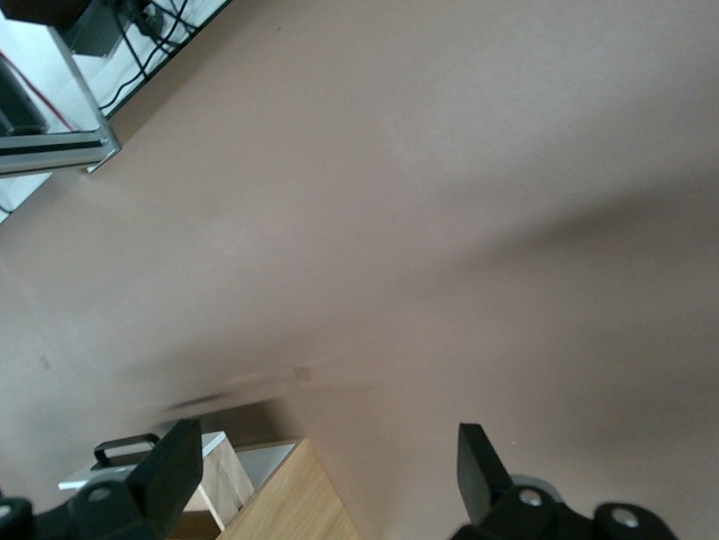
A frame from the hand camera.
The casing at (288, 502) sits 24 inches from the camera.
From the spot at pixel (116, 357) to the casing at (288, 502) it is 18 inches.
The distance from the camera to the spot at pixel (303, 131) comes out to 20 inches.
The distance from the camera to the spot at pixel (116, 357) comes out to 33 inches.
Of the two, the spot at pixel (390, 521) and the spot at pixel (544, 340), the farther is the spot at pixel (390, 521).
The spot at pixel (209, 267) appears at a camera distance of 25 inches.
